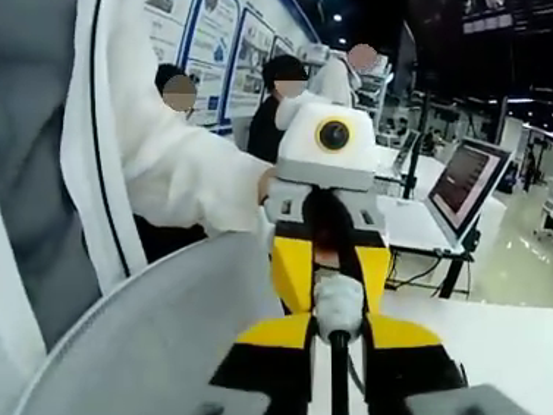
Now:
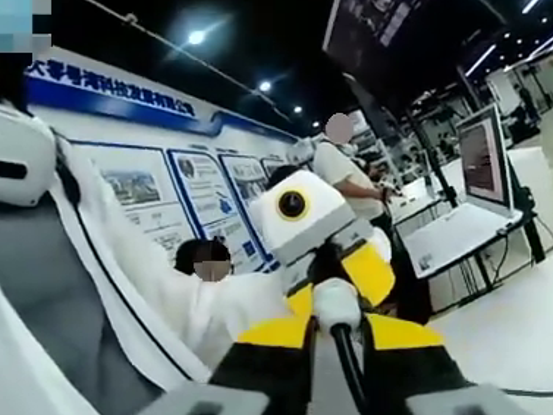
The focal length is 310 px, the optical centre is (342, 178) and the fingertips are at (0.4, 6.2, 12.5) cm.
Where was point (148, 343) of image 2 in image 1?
[89, 153]
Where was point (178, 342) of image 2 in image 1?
[117, 166]
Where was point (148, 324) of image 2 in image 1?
[100, 133]
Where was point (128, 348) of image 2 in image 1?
[66, 147]
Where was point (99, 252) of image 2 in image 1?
[97, 31]
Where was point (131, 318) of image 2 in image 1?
[87, 118]
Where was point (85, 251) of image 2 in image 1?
[85, 23]
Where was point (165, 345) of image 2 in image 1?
[104, 163]
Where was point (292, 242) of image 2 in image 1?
[302, 165]
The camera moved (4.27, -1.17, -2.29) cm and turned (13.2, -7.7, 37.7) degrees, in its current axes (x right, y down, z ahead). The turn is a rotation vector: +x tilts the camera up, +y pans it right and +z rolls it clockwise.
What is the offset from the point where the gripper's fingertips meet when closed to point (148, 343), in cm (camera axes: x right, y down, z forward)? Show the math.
Same point in image 1: (89, 153)
Lens distortion: large, but it mostly cancels out here
Corrected for the turn = (89, 153) rotated by (-13.2, 7.7, -37.7) degrees = (194, 363)
Parallax in x = 194 − 148 = 46 px
Pixels from centre = 194 − 342 = -148 px
Depth = (focal length × move right − pixels from centre × move ahead) ÷ parallax = (310 × 4.27 − (-148) × (-2.29)) ÷ 46 = (1323.7 − 338.92) ÷ 46 = 984.78 ÷ 46 = 21.4 cm
Right of the camera ≈ -17.8 cm
Down from the camera ≈ 15.2 cm
From the fingertips = (right, down, depth) − fingertips = (-17.8, 15.2, 21.4) − (0.4, 6.2, 12.5) = (-18.2, 9.0, 8.9) cm
Between the fingers? no
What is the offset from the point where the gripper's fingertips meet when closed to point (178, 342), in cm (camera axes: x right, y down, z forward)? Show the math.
Same point in image 1: (117, 166)
Lens distortion: large, but it mostly cancels out here
Corrected for the turn = (117, 166) rotated by (-13.2, 7.7, -37.7) degrees = (221, 358)
Parallax in x = 221 − 178 = 43 px
Pixels from centre = 221 − 342 = -121 px
Depth = (focal length × move right − pixels from centre × move ahead) ÷ parallax = (310 × 4.27 − (-121) × (-2.29)) ÷ 43 = (1323.7 − 277.09) ÷ 43 = 1046.61 ÷ 43 = 24.3 cm
Right of the camera ≈ -16.2 cm
Down from the camera ≈ 16.2 cm
From the fingertips = (right, down, depth) − fingertips = (-16.2, 16.2, 24.3) − (0.4, 6.2, 12.5) = (-16.6, 10.0, 11.8) cm
Between the fingers? no
